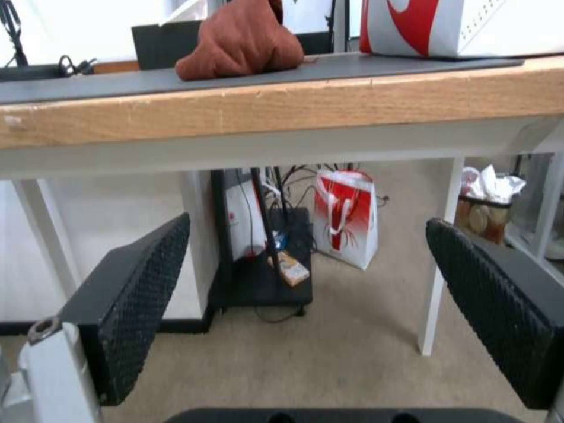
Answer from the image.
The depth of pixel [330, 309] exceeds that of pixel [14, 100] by 974 millimeters.
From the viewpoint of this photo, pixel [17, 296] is 1156 millimeters away.
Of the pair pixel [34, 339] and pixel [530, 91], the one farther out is pixel [530, 91].
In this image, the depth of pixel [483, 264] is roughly 89 millimeters.
